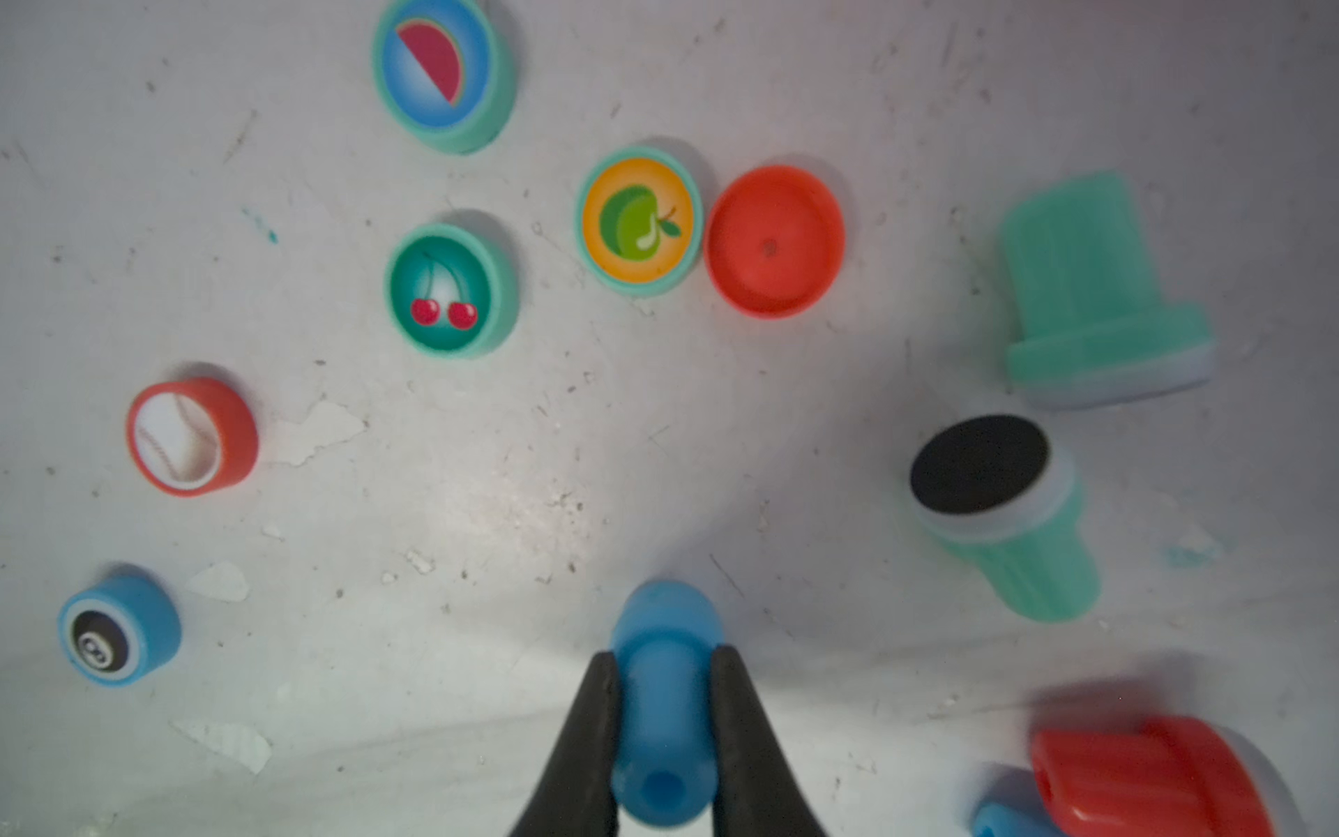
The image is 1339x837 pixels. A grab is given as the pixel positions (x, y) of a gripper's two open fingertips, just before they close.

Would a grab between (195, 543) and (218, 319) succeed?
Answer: Yes

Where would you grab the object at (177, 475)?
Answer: [[165, 330], [237, 532]]

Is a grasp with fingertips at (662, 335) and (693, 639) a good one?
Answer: No

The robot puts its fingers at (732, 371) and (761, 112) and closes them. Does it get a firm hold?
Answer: Yes

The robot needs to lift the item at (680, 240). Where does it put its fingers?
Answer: [[691, 368], [725, 101]]

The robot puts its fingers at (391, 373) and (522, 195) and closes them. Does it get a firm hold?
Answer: Yes

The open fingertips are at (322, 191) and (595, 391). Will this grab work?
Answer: Yes

